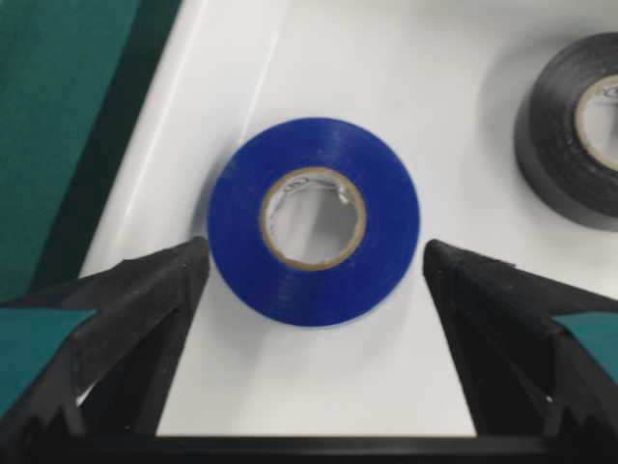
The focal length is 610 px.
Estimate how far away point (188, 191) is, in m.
0.22
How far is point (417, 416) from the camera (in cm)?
21.8
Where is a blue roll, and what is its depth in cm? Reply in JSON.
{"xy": [319, 295], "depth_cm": 21.0}
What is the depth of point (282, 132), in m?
0.22
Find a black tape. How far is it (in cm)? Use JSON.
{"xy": [572, 181], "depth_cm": 21.4}
